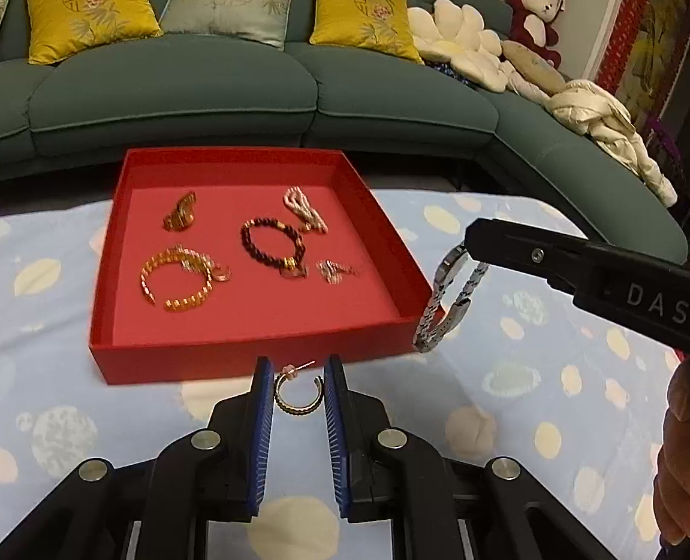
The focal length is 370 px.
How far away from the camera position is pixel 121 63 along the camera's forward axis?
2.197 feet

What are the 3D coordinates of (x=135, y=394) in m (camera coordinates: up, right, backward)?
(-0.076, -0.135, -0.206)

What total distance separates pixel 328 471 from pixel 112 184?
106.1 centimetres

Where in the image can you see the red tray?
(251, 354)

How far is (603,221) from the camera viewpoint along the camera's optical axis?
2.777 feet

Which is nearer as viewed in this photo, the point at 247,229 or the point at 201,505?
the point at 201,505

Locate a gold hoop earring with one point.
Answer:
(295, 393)

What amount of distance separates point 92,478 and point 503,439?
285 mm

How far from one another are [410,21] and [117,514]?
1631 mm

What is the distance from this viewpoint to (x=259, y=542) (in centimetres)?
16.9

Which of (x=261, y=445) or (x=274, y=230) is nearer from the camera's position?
(x=261, y=445)

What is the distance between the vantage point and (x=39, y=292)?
0.749 ft

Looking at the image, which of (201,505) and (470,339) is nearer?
(201,505)

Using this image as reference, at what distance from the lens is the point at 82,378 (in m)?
0.199

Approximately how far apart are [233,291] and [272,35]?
1068mm

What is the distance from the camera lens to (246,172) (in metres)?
0.385

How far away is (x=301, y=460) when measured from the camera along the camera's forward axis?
8.37 inches

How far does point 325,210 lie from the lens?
1.320ft

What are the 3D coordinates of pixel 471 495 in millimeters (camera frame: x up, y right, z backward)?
(-47, 29, -69)
